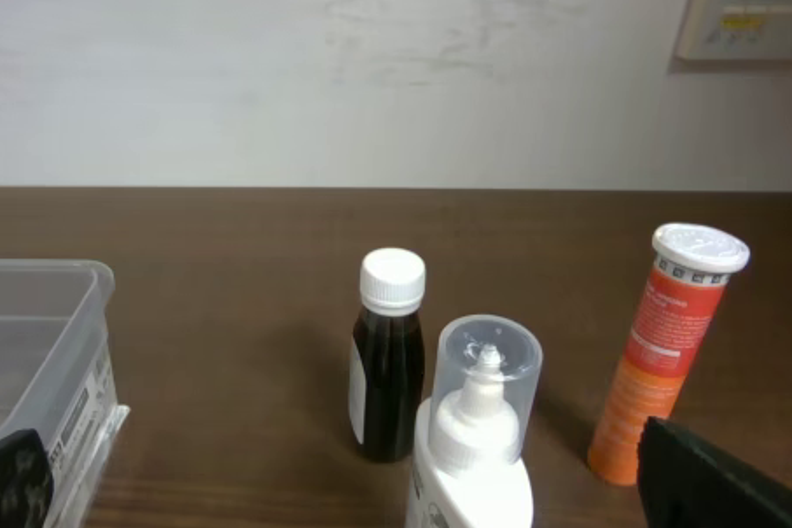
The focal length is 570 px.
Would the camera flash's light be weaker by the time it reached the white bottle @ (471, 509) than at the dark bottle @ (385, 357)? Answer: No.
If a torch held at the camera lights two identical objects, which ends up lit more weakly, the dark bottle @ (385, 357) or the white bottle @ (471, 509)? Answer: The dark bottle.
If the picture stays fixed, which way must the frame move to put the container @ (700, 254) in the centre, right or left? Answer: Right.
